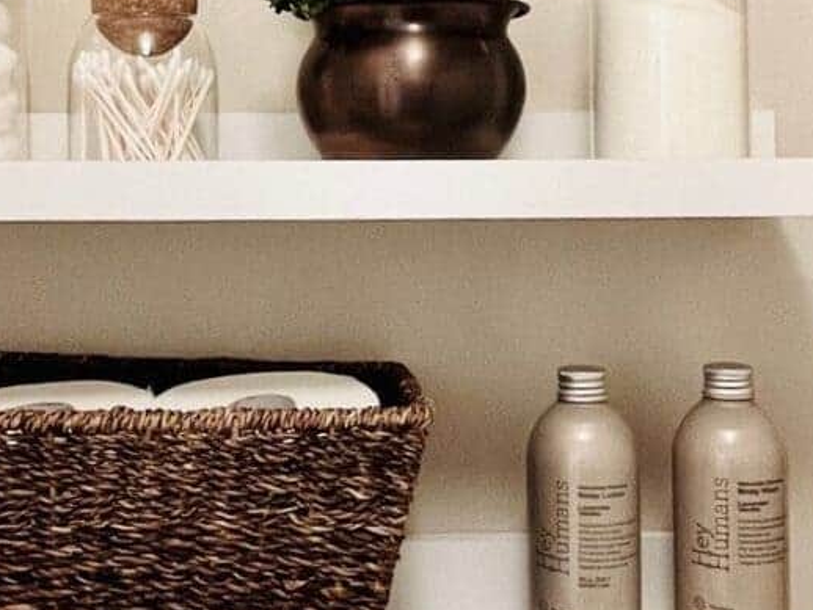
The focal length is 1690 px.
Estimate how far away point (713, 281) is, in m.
1.232
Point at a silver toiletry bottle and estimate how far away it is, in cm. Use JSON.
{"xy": [730, 529], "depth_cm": 107.6}
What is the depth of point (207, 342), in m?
1.223
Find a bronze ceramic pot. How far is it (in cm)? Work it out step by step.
Position in the image: (415, 79)
Edges: (298, 90), (520, 66)
Apparent size = √((520 - 298)² + (90 - 66)²) = 223 px
Real size ≈ 13.8 cm
Distance = focal length · real size / apparent size = 1690 · 13.8 / 223 = 104.6 cm
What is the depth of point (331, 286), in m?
1.227
